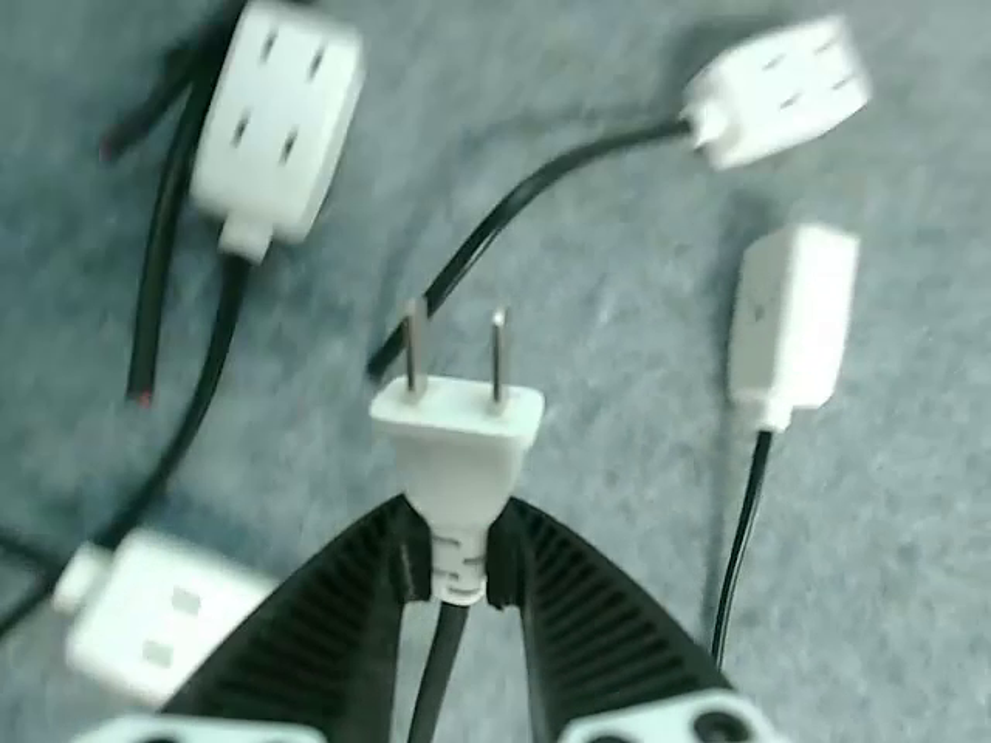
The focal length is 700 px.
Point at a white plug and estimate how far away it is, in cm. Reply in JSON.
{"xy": [776, 92], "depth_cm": 20.4}
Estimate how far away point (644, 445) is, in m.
0.210
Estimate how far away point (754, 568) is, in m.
0.217
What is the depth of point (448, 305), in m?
0.198
